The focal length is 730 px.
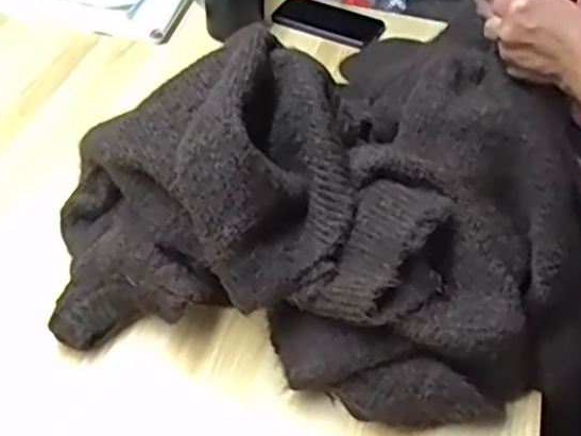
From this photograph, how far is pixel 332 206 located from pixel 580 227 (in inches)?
8.86

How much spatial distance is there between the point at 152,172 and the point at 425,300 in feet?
0.830

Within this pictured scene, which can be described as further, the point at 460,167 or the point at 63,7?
the point at 63,7

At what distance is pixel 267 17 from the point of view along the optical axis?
1.059 metres

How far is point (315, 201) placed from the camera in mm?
626

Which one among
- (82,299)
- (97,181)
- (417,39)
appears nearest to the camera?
(82,299)

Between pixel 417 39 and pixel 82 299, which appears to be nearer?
pixel 82 299

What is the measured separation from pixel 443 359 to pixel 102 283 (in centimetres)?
30.9

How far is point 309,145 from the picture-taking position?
62.0cm

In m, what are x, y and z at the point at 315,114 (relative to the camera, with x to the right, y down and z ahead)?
(0.022, -0.087, 0.613)

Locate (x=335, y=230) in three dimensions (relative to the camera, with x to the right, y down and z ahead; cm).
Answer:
(3.8, 1.0, 61.0)

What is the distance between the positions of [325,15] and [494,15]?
1.548 feet

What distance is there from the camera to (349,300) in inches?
22.83

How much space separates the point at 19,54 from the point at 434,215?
0.657 meters

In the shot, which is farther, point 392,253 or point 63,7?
point 63,7

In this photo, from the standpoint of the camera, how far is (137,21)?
1.034 m

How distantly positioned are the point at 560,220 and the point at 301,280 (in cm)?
23.6

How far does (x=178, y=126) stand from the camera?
641 mm

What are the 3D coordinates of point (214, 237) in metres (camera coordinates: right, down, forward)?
(-0.060, 0.016, 0.577)

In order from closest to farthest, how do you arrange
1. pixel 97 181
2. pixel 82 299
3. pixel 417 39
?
pixel 82 299 → pixel 97 181 → pixel 417 39

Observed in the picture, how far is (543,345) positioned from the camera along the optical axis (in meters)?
0.647

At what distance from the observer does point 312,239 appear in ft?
2.006

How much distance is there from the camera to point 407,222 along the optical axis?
0.587 m
